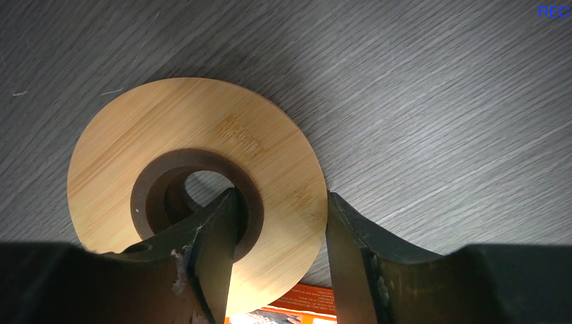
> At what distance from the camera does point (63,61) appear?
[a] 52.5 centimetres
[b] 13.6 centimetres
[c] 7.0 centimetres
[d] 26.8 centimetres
b
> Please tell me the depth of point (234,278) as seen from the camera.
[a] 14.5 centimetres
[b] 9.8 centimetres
a
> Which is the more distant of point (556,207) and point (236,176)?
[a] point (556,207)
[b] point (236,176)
a
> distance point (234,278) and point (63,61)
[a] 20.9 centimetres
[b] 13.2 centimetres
b
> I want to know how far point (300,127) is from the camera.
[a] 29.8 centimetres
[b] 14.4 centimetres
b
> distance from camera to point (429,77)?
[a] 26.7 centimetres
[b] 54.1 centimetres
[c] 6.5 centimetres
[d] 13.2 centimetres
d
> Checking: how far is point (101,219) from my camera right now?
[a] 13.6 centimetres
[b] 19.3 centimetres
a
